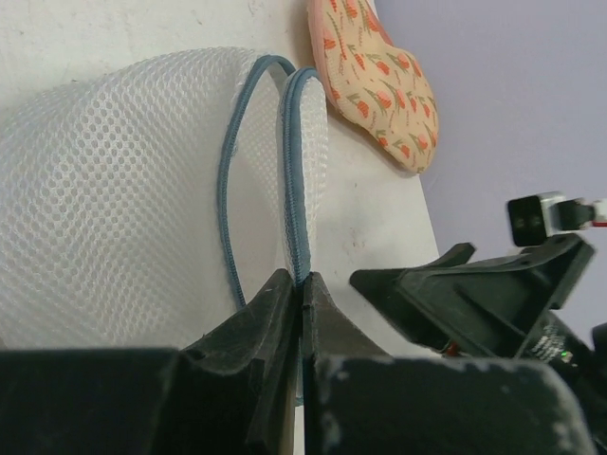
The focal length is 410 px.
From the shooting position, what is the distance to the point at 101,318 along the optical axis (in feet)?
0.596

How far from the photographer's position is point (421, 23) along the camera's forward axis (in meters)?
0.677

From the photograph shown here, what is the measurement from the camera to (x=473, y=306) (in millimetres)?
245

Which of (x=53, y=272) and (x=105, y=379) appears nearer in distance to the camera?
(x=105, y=379)

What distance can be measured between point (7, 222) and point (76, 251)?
2.7 cm

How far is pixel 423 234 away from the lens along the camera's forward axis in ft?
2.029

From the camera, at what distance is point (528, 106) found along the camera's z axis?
60.2cm

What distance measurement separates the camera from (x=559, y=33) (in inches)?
22.42

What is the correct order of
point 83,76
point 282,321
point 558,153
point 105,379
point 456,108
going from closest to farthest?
point 105,379 → point 282,321 → point 83,76 → point 558,153 → point 456,108

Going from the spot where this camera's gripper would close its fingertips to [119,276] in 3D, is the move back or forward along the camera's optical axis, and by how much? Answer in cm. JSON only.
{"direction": "forward", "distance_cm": 3.3}

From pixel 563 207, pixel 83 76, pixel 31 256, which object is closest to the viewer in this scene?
pixel 31 256

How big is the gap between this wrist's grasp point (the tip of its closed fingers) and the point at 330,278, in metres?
0.250

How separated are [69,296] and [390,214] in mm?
423

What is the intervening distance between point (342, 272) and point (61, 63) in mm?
289

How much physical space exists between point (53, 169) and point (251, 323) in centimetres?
12.6

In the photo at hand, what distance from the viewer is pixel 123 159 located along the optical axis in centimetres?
17.6

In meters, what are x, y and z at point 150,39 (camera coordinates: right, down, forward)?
(-0.105, -0.129, 0.284)

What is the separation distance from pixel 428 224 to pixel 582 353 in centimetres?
37.2

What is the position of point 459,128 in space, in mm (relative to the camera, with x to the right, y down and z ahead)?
(254, -161, 661)

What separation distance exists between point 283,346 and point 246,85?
0.128 m

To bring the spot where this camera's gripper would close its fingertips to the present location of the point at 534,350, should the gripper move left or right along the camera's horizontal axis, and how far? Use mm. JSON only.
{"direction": "right", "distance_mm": 156}

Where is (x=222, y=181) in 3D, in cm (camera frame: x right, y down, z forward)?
(-3.7, -2.1, 19.0)

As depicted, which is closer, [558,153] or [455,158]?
[558,153]

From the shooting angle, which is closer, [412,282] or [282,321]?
[282,321]

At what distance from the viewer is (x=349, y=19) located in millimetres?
463

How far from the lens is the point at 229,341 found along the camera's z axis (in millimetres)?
82

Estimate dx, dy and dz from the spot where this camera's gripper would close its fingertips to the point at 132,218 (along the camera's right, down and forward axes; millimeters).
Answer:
(-74, -23, 32)
